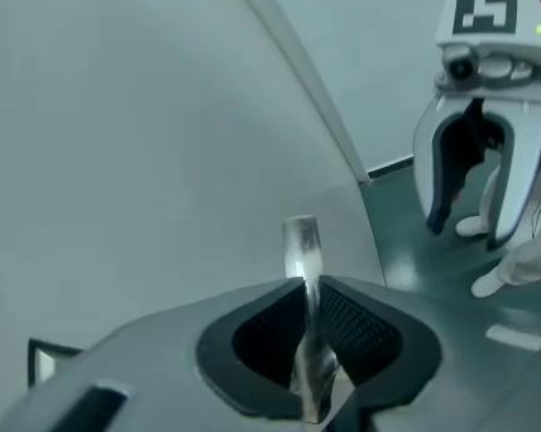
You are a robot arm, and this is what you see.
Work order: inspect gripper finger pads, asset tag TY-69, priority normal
If you measured straight from the surface at 295,126 to the point located at 303,259 with a ruler, what would you get? Answer: 34.8 cm
Depth estimate for the surface at 272,240, please. Answer: 20.9 cm
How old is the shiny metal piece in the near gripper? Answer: Can't tell its age from the photo.
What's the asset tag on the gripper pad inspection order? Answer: The asset tag is TY-69.
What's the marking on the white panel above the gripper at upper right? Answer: A black-and-white blocky square, like a fiducial tag
Guess how far the point located at 303,259 is from the lens. Answer: 12.1 cm
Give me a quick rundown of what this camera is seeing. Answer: A dark-padded gripper in the foreground is holding a shiny metal object in front of a plain pale surface. Another white and black gripper is at the upper right, with a green floor and the white-shod feet of people behind it.
How far are the surface at 163,178 and the surface at 272,240 from each other? Answer: 12.5 cm
